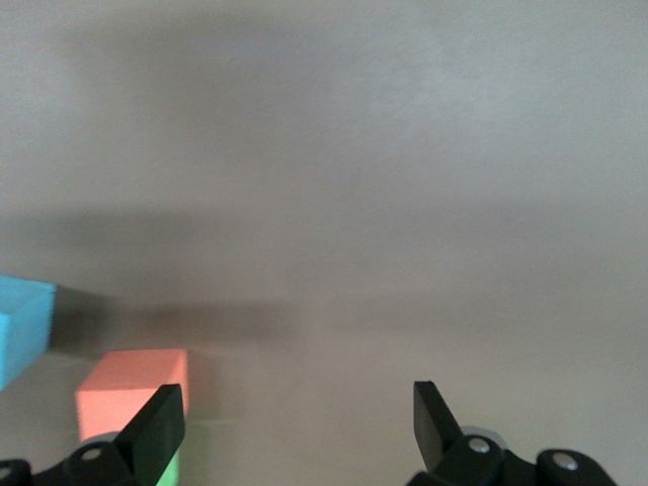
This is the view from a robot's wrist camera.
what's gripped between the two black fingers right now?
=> nothing, the gap between them is empty
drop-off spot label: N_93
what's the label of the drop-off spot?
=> N_93
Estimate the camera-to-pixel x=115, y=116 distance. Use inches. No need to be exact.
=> 11 inches.
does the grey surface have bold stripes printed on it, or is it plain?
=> plain, just soft shadows and shine
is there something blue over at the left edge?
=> yes, there is
